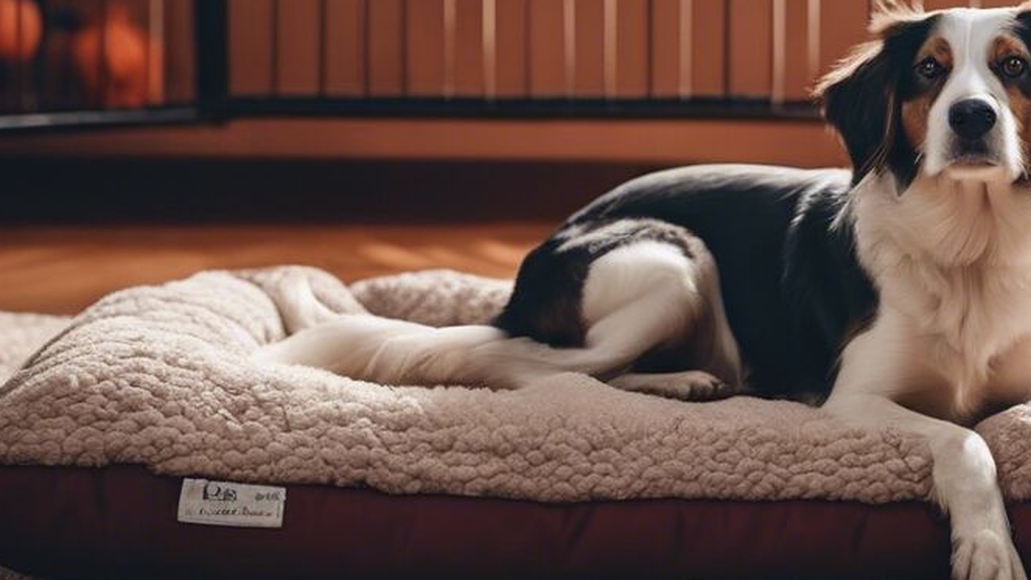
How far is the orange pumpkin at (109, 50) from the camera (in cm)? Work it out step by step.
Opposite edges: (116, 5), (116, 108)
Physical size: about 26.9 cm
Size in the image = 108 - 5 = 103 px
Focal length: about 1800 px
Depth = focal length * physical size / size in the image = 1800 * 26.9 / 103 = 470.1 cm
